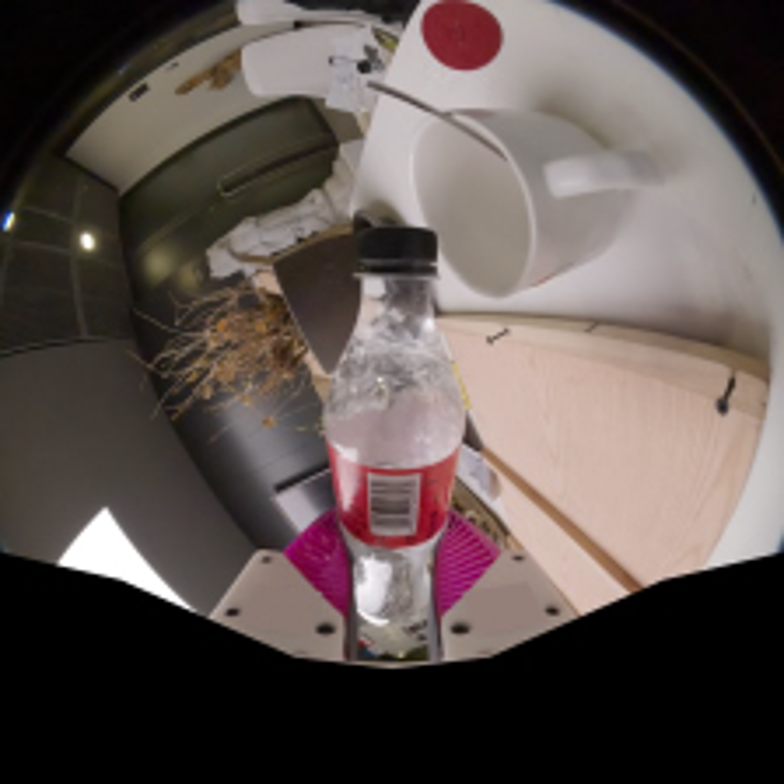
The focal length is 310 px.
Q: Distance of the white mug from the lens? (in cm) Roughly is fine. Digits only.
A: 14
